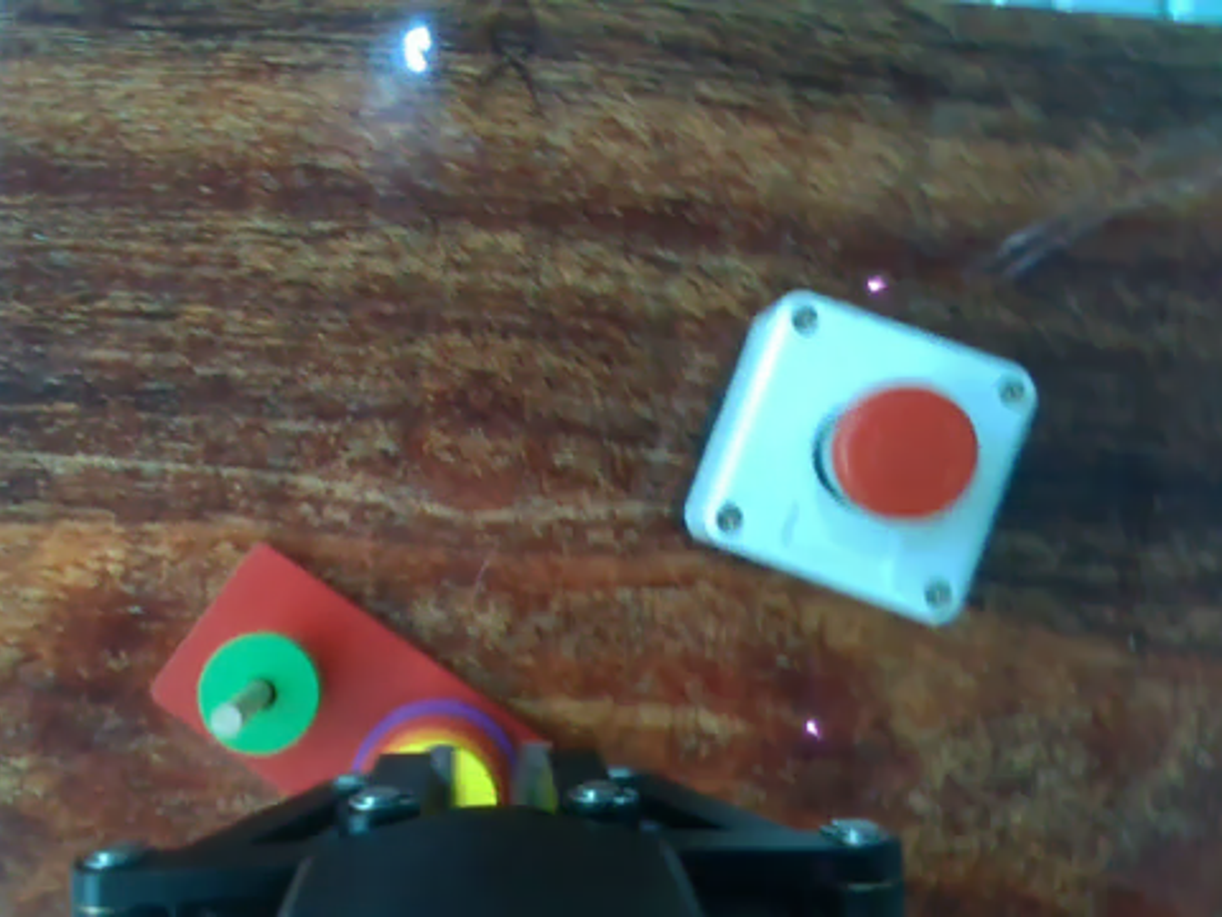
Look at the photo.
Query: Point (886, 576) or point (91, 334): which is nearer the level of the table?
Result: point (91, 334)
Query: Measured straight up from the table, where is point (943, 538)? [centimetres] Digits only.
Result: 6.8
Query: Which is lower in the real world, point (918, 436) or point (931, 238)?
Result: point (931, 238)
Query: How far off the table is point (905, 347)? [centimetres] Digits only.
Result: 6.8
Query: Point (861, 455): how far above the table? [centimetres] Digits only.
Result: 9.4
